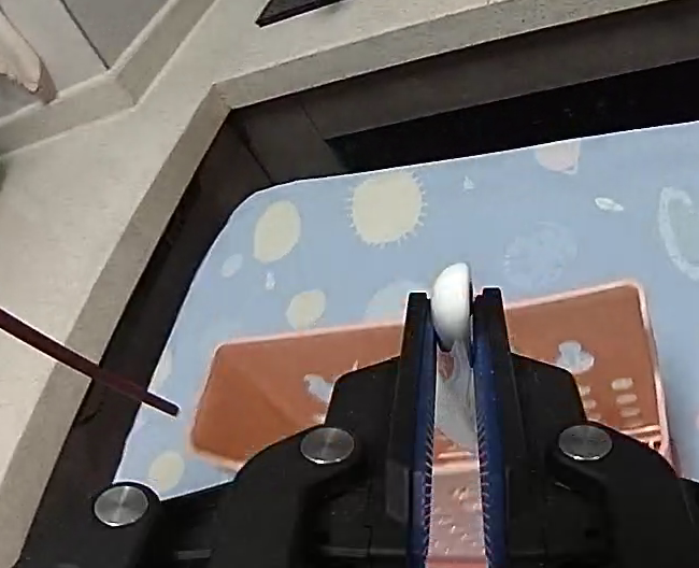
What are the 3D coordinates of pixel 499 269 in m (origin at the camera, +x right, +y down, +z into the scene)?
(0.100, -0.009, 0.443)

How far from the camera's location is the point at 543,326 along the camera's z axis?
0.250 metres

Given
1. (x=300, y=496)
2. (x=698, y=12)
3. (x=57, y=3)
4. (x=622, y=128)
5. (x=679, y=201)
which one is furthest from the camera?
(x=57, y=3)

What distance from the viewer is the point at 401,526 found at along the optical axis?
2.84 inches

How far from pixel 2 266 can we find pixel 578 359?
650 millimetres

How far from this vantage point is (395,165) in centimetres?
77.2

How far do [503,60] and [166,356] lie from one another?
0.421 m

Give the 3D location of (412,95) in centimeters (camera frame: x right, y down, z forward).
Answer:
(6.5, -19.7, 67.9)

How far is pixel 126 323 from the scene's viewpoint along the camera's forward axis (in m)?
0.592

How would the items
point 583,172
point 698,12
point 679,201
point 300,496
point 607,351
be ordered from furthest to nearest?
point 698,12
point 583,172
point 679,201
point 607,351
point 300,496

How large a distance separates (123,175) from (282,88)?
0.198m

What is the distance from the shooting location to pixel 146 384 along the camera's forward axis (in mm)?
598

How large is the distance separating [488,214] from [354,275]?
4.43 inches

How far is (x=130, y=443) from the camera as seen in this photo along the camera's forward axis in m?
0.511

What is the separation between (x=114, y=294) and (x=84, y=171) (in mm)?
226

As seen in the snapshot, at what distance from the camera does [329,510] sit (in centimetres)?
7.7

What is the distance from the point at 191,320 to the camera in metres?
0.570

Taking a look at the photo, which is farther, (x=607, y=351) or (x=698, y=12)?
(x=698, y=12)

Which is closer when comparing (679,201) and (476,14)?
(679,201)

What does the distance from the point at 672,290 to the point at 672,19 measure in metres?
0.310

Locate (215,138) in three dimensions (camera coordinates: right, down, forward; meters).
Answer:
(-0.152, -0.158, 0.726)

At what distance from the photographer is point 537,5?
54.7 centimetres
